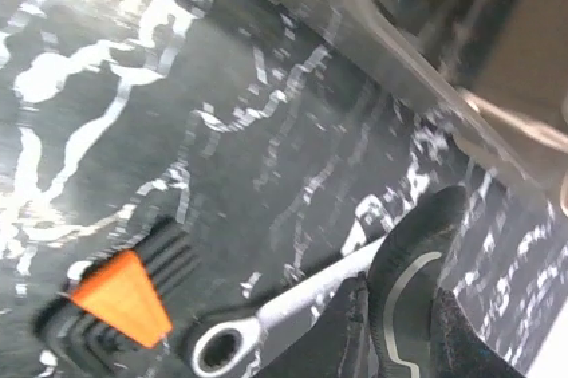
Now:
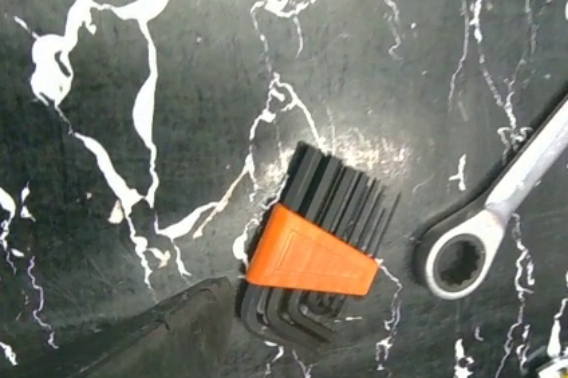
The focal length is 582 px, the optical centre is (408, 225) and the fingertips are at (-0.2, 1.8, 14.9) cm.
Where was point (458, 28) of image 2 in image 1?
[297, 188]
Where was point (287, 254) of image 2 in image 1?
[115, 288]
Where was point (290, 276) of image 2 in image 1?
[105, 308]
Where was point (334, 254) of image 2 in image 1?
[145, 304]
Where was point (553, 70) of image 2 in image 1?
[333, 242]
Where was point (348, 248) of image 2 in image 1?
[158, 304]
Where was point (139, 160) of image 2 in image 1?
[56, 170]
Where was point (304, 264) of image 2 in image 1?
[121, 303]
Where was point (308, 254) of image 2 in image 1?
[129, 296]
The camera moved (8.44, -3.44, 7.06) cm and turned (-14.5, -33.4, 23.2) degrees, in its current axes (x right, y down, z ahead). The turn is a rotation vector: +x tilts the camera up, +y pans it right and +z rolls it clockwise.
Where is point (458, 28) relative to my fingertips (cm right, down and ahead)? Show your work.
In image 1: (297, 188)
Lens distortion: small
Corrected for the turn = (297, 188) rotated by (14.5, 33.4, -23.2) degrees = (605, 6)
Disparity in x = 605 - 458 = 147 px
Pixels from centre = 605 - 408 = 197 px
Depth = (focal length × move right - pixels from centre × move ahead) / disparity = (582 × 8.44 - 197 × 7.06) / 147 = (4912.08 - 1390.82) / 147 = 3521.26 / 147 = 24.0 cm
Right of the camera = (x - centre x) × depth / focal length = (458 - 408) × 24.0 / 582 = 2.1 cm
Down from the camera = (y - centre y) × depth / focal length = (28 - 225) × 24.0 / 582 = -8.1 cm
From the fingertips = (right, down, depth) - fingertips = (2.1, -8.1, 24.0) - (-0.2, 1.8, 14.9) = (2.3, -9.9, 9.1) cm
Between the fingers? no
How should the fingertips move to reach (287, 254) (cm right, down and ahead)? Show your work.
In image 1: (115, 288)
Lens distortion: small
Corrected for the turn = (115, 288) rotated by (14.5, 33.4, -23.2) degrees = (484, 175)
Disparity in x = 484 - 287 = 197 px
Pixels from centre = 484 - 408 = 76 px
Depth = (focal length × move right - pixels from centre × move ahead) / disparity = (582 × 8.44 - 76 × 7.06) / 197 = (4912.08 - 536.56) / 197 = 4375.52 / 197 = 22.2 cm
Right of the camera = (x - centre x) × depth / focal length = (287 - 408) × 22.2 / 582 = -4.6 cm
Down from the camera = (y - centre y) × depth / focal length = (254 - 225) × 22.2 / 582 = 1.1 cm
From the fingertips = (right, down, depth) - fingertips = (-4.6, 1.1, 22.2) - (-0.2, 1.8, 14.9) = (-4.4, -0.7, 7.3) cm
Between the fingers? no
